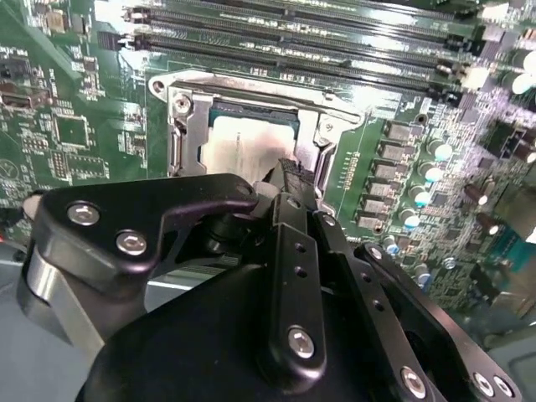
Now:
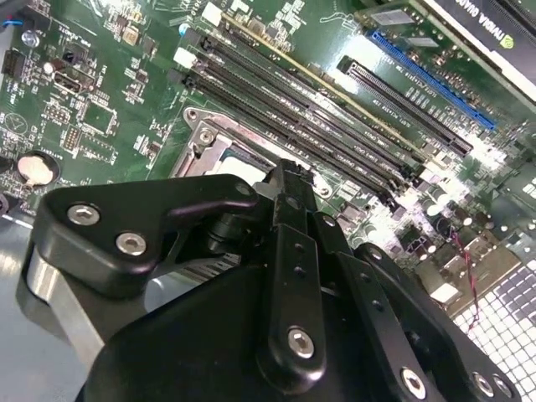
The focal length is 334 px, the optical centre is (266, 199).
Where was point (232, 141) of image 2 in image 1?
[213, 97]
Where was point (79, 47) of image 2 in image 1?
[18, 59]
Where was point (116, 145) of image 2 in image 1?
[103, 154]
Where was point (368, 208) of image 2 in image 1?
[422, 119]
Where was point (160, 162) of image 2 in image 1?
[152, 156]
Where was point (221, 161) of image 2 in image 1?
[211, 126]
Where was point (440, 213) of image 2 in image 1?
[534, 87]
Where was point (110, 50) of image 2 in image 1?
[48, 49]
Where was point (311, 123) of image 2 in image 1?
[299, 34]
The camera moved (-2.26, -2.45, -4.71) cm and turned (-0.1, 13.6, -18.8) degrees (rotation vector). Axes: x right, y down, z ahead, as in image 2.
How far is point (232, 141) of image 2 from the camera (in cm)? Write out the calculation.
Match in image 1: (213, 97)
Lens distortion: small
With the camera's turn undone = (213, 97) rotated by (0.1, -13.6, 18.8) degrees = (168, 65)
Shift in y = 65 - 141 = -76 px
Pixels from centre = 65 - 199 = -134 px
Depth = (focal length × move down - pixels from centre × move ahead) / shift = (334 × (-2.45) - (-134) × (-4.71)) / (-76) = (-818.3 - 631.14) / (-76) = -1449.44 / (-76) = 19.1 cm
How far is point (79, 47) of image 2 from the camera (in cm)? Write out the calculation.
Match in image 1: (18, 59)
Lens distortion: small
With the camera's turn undone = (18, 59) rotated by (0.1, -13.6, 18.8) degrees = (-53, -77)
Shift in x = -53 - 79 = -132 px
Pixels from centre = -53 - 266 = -319 px
Depth = (focal length × move right - pixels from centre × move ahead) / shift = (334 × (-2.26) - (-319) × (-4.71)) / (-132) = (-754.84 - 1502.49) / (-132) = -2257.33 / (-132) = 17.1 cm
